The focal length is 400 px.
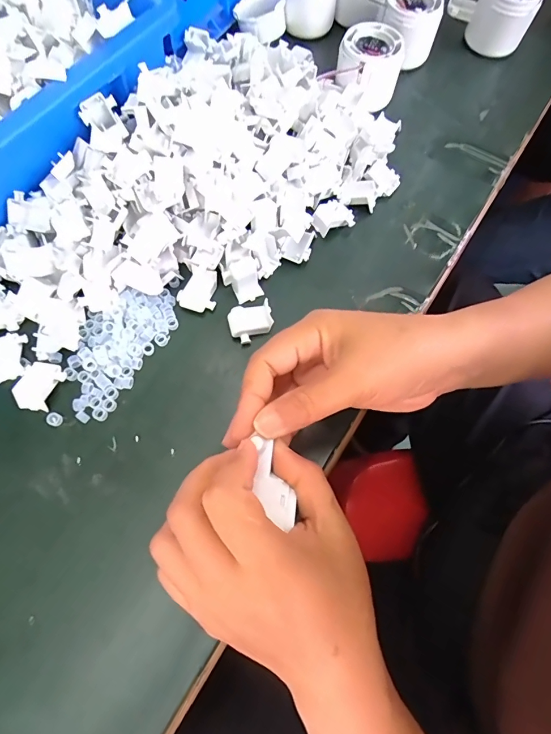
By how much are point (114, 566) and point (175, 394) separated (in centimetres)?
11.5

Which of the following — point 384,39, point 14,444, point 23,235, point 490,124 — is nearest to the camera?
point 14,444

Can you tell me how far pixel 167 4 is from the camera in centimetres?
31.5

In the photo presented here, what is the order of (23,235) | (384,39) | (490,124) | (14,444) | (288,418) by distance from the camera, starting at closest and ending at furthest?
(288,418) → (14,444) → (23,235) → (384,39) → (490,124)

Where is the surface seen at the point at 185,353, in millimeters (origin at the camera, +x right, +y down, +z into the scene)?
(-69, -10, 306)

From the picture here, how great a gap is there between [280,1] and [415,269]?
12.51 inches

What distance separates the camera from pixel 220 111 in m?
0.310

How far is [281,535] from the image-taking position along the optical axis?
186 mm

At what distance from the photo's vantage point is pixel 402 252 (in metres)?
0.340

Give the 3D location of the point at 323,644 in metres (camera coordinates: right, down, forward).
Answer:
(0.022, 0.128, 0.187)

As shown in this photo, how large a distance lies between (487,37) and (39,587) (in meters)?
0.642

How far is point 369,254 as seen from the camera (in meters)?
0.334

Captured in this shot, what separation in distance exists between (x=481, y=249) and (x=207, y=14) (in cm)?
50.8

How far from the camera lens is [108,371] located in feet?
0.951

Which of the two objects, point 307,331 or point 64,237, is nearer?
point 307,331

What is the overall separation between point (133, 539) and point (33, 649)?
0.254ft

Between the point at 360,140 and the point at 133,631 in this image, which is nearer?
the point at 133,631

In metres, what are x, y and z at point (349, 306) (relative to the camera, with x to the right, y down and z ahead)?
(0.059, -0.048, 0.320)

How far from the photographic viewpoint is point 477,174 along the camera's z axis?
372 millimetres

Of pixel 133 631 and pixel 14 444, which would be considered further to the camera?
pixel 14 444

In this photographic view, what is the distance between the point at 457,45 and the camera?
1.411 ft

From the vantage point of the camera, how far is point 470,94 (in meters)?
0.400

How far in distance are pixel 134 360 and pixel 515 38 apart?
50.7cm
